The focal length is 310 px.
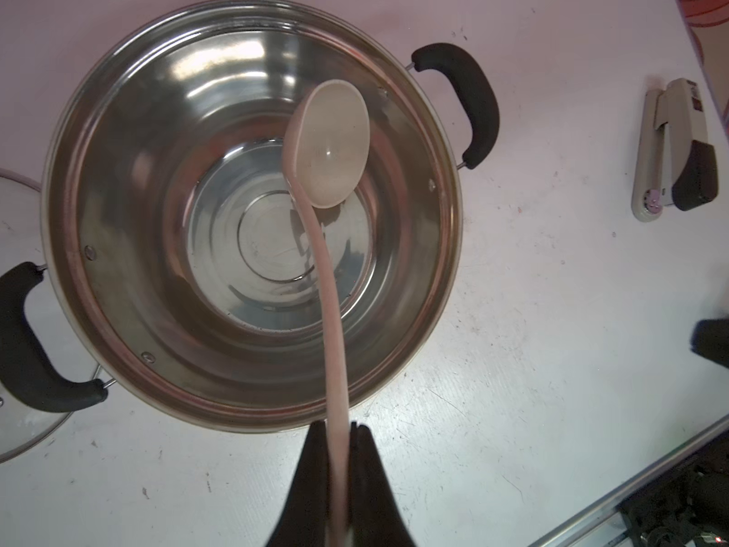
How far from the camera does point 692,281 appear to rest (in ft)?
1.36

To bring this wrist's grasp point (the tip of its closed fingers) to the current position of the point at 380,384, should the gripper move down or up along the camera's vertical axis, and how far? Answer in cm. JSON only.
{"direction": "down", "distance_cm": 1.9}

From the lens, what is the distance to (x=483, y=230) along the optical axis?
359 millimetres

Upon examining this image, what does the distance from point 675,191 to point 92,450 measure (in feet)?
2.11

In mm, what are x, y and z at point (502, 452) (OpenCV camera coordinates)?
(152, 187, 356)

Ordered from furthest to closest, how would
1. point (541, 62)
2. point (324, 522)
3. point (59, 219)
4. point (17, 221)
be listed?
1. point (541, 62)
2. point (17, 221)
3. point (59, 219)
4. point (324, 522)

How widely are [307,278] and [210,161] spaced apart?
0.14 meters

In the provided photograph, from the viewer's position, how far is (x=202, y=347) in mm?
235

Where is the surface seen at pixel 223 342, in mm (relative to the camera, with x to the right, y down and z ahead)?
(-123, 56, 259)

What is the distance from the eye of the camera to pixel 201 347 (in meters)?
0.23

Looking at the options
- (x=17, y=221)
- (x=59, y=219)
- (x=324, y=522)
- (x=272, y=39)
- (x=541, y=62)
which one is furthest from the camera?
(x=541, y=62)

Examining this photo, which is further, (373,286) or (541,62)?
(541,62)

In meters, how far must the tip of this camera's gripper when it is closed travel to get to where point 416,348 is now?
0.12

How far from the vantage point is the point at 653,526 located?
373 millimetres

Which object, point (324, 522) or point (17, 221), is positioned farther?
point (17, 221)

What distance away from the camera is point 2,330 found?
152mm

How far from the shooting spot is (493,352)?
0.36 metres

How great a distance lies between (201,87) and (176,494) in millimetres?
338

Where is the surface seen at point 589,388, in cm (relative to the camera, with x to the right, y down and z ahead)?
(26.0, 12.5, 37.9)

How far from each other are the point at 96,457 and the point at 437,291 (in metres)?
0.34

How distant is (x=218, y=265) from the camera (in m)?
0.29

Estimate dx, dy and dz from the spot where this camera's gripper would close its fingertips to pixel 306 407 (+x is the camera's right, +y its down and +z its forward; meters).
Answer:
(-0.032, 0.033, 0.105)

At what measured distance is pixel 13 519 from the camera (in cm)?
25.0

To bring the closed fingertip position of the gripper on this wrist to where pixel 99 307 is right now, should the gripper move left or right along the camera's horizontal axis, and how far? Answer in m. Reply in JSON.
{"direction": "left", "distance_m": 0.159}

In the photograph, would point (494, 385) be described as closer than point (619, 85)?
Yes

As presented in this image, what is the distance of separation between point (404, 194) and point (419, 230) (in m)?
0.04

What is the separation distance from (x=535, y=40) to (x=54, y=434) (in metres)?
0.64
